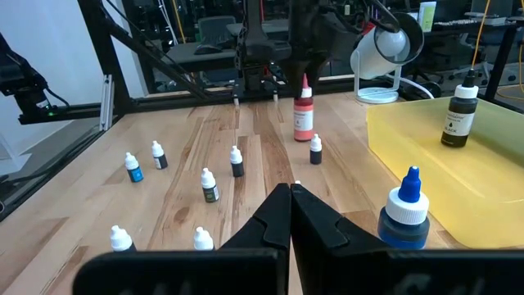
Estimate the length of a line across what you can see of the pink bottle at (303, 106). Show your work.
Real size ≈ 11.2 cm
Opposite edges: (303, 79), (303, 141)
Apparent size = 141 - 79 = 62 px
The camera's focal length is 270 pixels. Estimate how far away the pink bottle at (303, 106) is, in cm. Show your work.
Depth = focal length × real size / apparent size = 270 × 11.2 / 62 = 48.8 cm
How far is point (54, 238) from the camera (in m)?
0.323
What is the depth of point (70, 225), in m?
0.341
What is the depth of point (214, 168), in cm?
44.0
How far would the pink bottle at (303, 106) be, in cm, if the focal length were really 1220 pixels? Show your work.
Depth = focal length × real size / apparent size = 1220 × 11.2 / 62 = 220.4 cm
